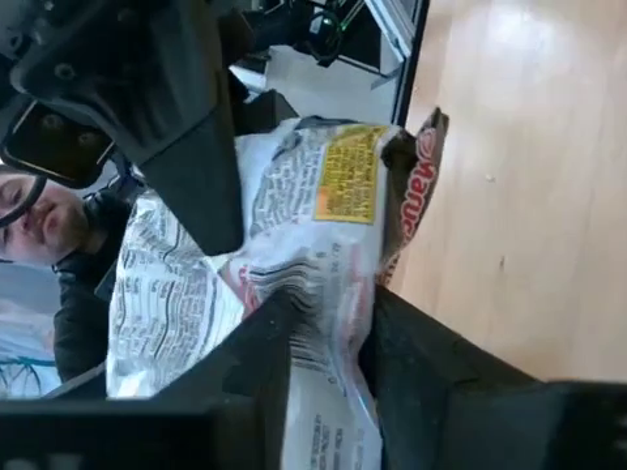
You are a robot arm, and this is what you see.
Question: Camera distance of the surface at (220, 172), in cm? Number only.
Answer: 11.2

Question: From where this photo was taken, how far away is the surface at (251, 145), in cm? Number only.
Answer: 12.2

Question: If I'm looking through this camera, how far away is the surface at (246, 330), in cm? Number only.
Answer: 7.7

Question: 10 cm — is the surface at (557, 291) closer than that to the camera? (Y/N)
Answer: N

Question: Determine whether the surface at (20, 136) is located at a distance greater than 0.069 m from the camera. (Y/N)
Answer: Y

